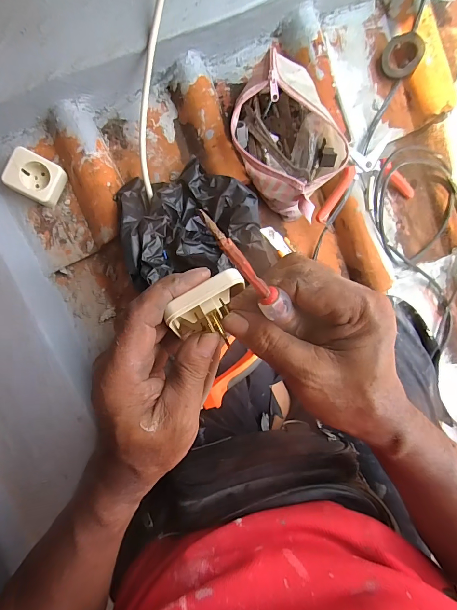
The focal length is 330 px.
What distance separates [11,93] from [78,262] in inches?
8.74

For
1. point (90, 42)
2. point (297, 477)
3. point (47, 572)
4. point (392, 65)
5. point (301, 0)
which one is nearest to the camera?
point (47, 572)

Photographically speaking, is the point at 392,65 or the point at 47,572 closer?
the point at 47,572

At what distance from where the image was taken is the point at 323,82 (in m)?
0.50

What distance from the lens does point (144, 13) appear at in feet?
1.40

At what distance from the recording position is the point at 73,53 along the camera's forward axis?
0.42 metres

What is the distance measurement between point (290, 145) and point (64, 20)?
327 millimetres

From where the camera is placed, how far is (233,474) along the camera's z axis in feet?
1.02

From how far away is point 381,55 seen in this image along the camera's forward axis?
0.54 meters

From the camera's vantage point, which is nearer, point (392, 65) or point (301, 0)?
point (301, 0)

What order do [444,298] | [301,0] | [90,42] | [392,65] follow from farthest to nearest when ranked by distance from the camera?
1. [444,298]
2. [392,65]
3. [301,0]
4. [90,42]

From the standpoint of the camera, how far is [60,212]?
19.43 inches

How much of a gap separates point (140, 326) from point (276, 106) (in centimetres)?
45.3

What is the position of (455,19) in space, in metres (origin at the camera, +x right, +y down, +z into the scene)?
(0.382, -0.481, 0.582)

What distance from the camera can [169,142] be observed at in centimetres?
51.6

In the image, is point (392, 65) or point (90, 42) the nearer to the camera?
point (90, 42)

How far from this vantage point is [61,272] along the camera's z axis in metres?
0.51

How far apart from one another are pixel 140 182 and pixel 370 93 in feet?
1.32

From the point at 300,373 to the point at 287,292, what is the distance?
50mm

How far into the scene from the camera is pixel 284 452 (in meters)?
0.32

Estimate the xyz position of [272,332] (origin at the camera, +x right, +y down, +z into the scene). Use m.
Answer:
(0.028, 0.017, 0.211)

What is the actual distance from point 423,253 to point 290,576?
1.878 feet

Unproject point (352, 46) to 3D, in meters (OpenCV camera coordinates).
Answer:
(0.196, -0.410, 0.545)
